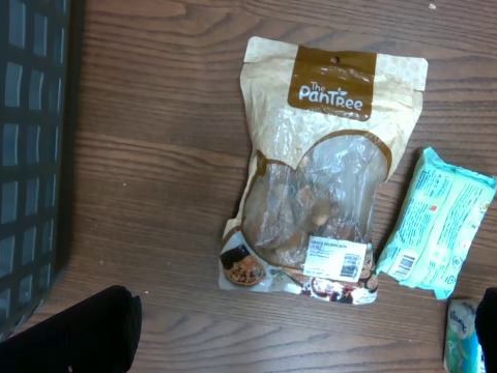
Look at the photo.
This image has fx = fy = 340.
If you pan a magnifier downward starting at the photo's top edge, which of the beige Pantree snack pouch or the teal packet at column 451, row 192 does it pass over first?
the beige Pantree snack pouch

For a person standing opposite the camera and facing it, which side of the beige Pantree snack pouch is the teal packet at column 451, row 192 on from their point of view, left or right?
left

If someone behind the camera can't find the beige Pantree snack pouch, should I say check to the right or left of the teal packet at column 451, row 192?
left

